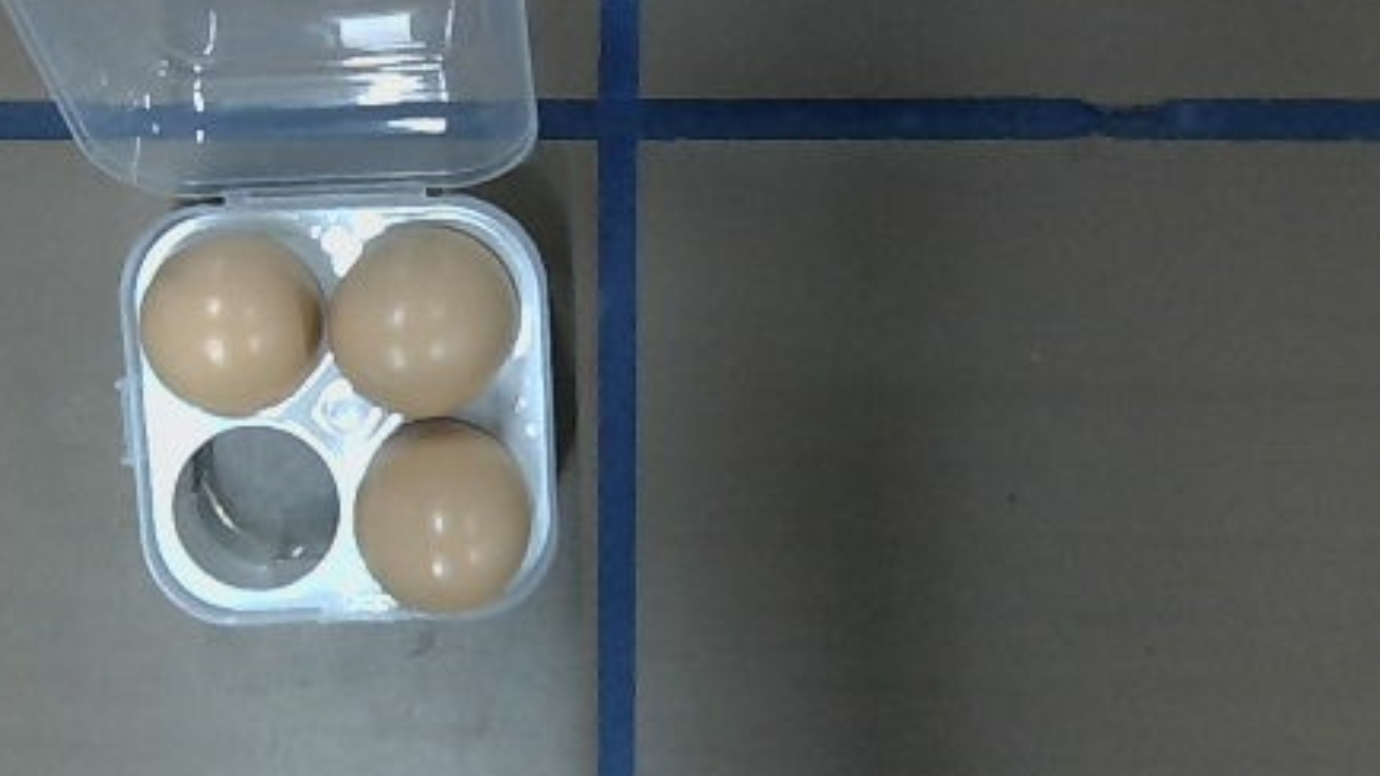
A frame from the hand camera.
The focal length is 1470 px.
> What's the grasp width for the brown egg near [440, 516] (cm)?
4.0
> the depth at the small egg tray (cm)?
36.1
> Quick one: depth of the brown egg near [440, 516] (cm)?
32.9
